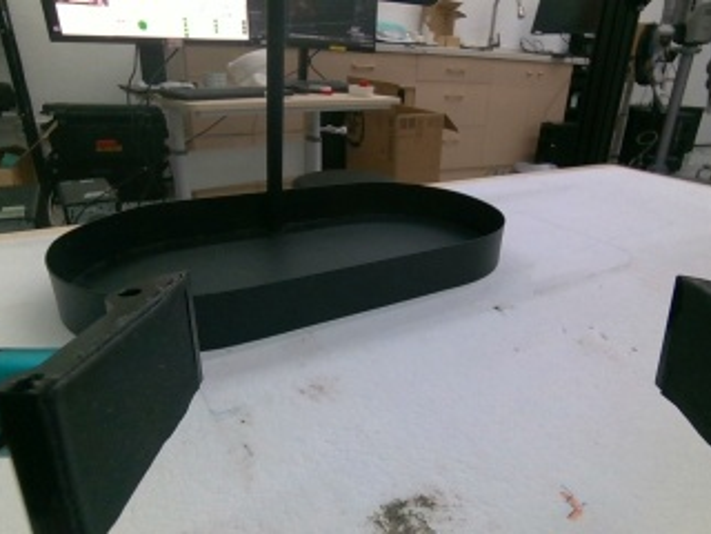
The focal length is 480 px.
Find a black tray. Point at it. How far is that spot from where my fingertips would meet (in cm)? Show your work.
Where the fingertips would meet: pixel (421, 299), depth ≈ 11.4 cm
Black tray: pixel (303, 256), depth ≈ 34.2 cm
Ahead = object depth − fingertip depth = 34.2 − 11.4 = 22.8 cm
Right of the fingertips ≈ -6.4 cm
Down from the fingertips ≈ -1.5 cm
Distance = √(ahead² + right² + down²) = √(22.8² + (-6.4)² + (-1.5)²) = 23.7 cm
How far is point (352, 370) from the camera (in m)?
0.225
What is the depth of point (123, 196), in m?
2.585
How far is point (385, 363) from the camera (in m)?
0.230
